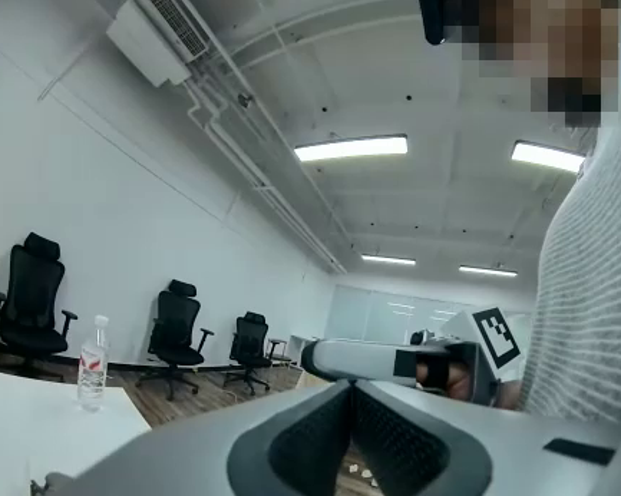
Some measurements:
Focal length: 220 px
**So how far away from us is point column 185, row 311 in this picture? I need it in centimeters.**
Looks like 246.1 centimeters.

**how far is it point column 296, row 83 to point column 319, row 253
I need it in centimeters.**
Estimated: 360.4 centimeters.

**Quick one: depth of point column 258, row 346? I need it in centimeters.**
Close to 338.1 centimeters.

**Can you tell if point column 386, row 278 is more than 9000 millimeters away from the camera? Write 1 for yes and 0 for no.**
0

